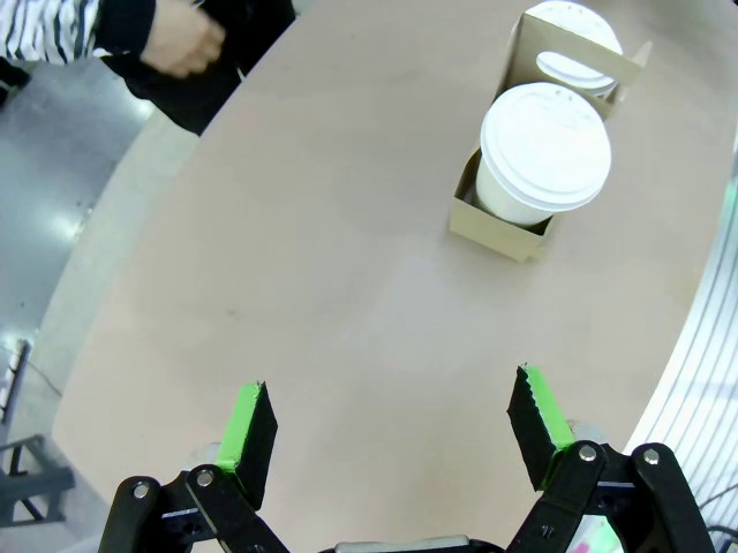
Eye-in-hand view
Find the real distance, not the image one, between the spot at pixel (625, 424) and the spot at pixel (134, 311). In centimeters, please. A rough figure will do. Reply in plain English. Straight-line distance, the spot at pixel (625, 424) to the spot at pixel (134, 311): 57cm.
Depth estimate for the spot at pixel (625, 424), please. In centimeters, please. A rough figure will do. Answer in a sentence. Relative to the camera, the spot at pixel (625, 424) sits at a depth of 36cm.
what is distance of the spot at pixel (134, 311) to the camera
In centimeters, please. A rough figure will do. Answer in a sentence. The spot at pixel (134, 311) has a depth from the camera of 46cm.
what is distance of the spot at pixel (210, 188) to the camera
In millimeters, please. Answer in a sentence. From where the picture was taken, the spot at pixel (210, 188) is about 468mm away.
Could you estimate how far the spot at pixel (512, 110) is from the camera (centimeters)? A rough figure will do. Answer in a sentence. The spot at pixel (512, 110) sits 24cm from the camera.
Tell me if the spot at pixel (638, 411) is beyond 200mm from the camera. Yes.
